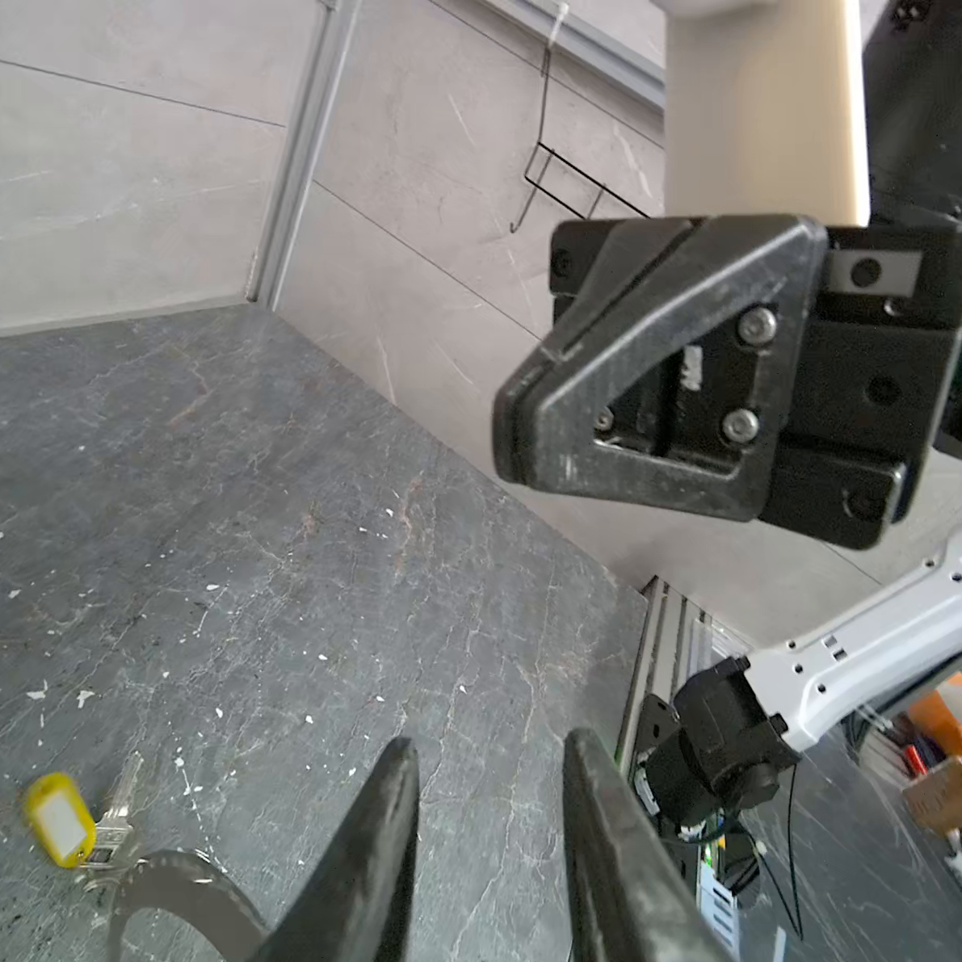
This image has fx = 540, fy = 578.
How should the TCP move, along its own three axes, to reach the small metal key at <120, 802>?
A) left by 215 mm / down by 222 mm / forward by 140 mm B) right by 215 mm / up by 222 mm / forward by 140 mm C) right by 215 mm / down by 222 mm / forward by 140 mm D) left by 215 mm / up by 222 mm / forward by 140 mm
A) left by 215 mm / down by 222 mm / forward by 140 mm
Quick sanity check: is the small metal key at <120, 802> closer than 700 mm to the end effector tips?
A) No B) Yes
B) Yes
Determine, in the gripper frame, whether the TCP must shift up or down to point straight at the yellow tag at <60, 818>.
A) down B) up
A) down
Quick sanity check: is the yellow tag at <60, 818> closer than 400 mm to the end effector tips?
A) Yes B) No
A) Yes
